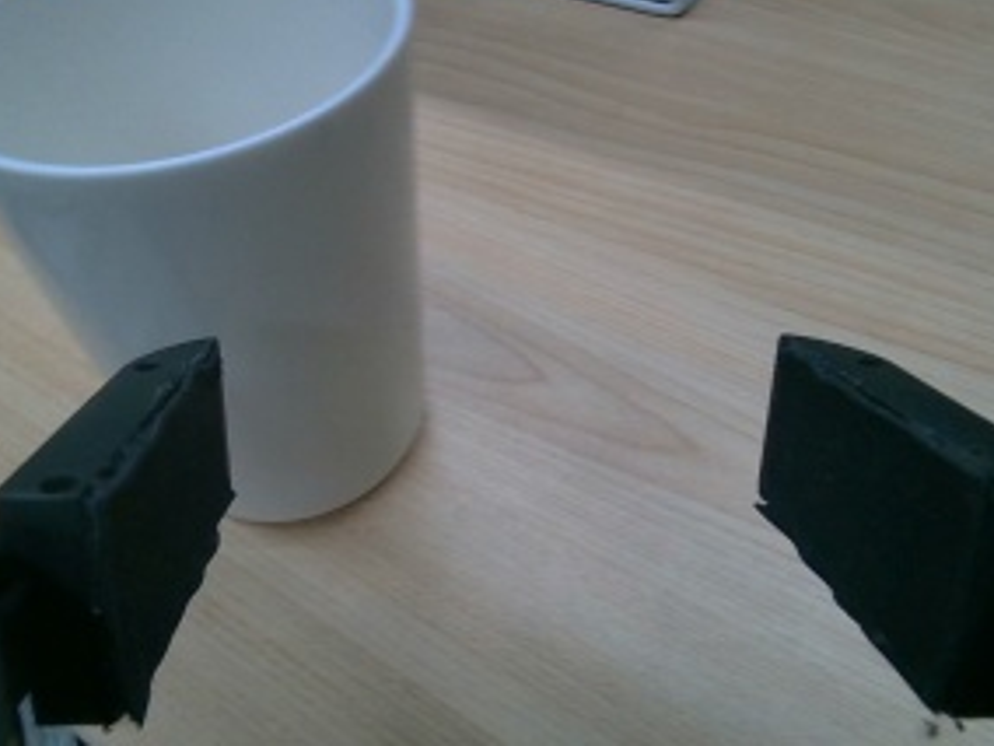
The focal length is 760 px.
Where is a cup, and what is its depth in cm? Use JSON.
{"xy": [159, 89], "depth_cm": 15.1}
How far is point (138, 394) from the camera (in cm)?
7.9
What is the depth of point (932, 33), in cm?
28.9
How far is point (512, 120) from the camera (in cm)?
26.6
